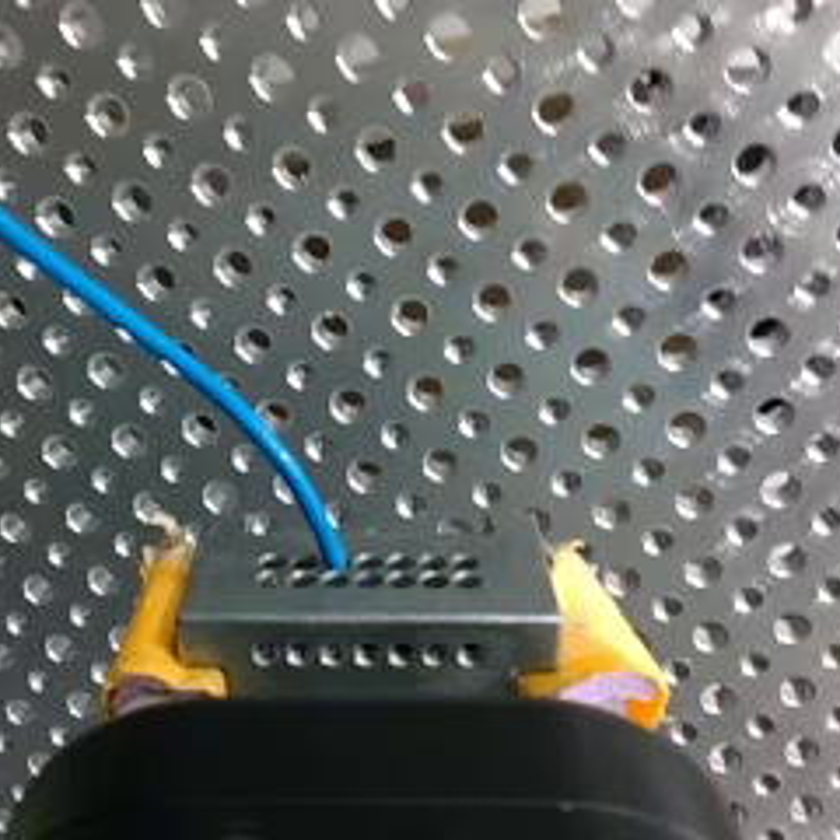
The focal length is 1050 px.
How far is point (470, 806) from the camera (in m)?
0.078
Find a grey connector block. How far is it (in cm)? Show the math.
Location: (432, 621)
Endpoints: (183, 621), (557, 609)
Apparent size = √((557 - 183)² + (621 - 609)²) = 374 px
Physical size ≈ 4.0 cm
Distance = focal length × physical size / apparent size = 1050 × 4.0 / 374 = 11.2 cm
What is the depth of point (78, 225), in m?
0.258
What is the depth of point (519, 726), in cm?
8.5
